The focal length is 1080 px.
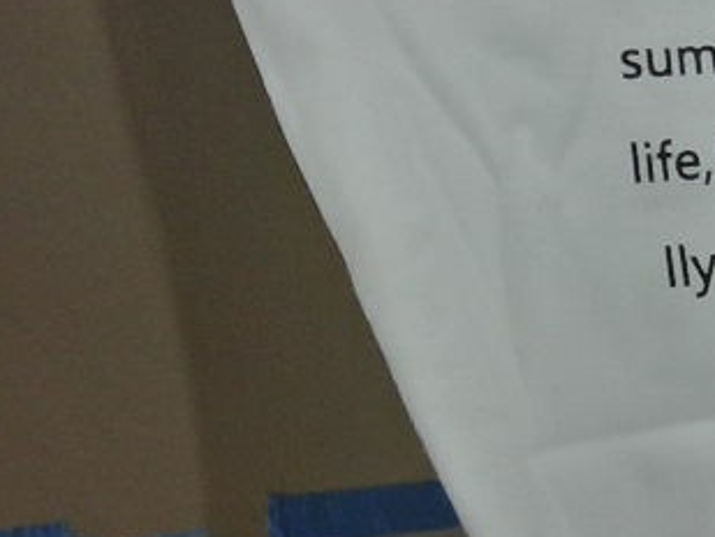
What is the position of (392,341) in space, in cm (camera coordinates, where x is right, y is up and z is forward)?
(0.6, -1.3, 20.0)

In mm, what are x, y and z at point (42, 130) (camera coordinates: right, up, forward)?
(-61, 27, 216)

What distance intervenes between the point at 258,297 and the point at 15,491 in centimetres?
5.7

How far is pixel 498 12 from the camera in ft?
0.719

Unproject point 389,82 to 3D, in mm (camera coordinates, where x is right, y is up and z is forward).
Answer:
(6, 37, 211)

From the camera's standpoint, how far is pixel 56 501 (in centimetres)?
21.7

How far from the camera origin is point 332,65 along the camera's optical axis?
207 millimetres

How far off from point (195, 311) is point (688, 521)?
110 mm

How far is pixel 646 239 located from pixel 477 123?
0.142ft

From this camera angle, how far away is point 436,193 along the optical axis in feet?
0.687

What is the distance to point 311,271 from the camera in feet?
0.720

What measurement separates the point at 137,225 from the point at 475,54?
0.076m

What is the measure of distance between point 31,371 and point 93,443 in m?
0.018

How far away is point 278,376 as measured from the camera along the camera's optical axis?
0.219 metres

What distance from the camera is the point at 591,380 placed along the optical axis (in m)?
0.220

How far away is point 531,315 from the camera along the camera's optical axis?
0.717 feet

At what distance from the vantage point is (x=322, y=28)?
208mm
